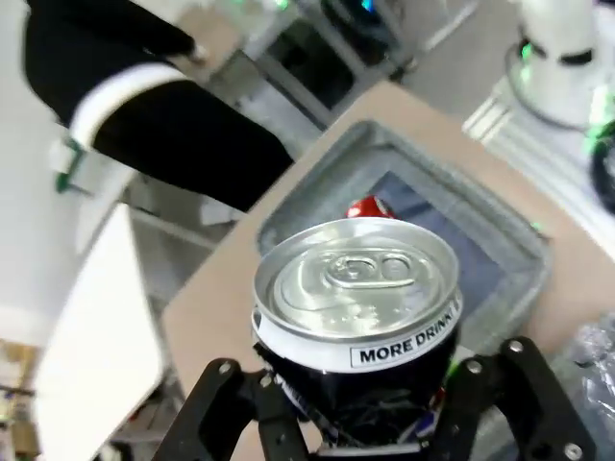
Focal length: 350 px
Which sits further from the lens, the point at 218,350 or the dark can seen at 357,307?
point at 218,350
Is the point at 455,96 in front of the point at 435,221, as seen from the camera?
No.
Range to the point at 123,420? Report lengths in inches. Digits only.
25.8
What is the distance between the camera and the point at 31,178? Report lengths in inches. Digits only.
56.5
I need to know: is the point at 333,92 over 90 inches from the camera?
No.
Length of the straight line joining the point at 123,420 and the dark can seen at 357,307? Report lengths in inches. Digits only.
32.4
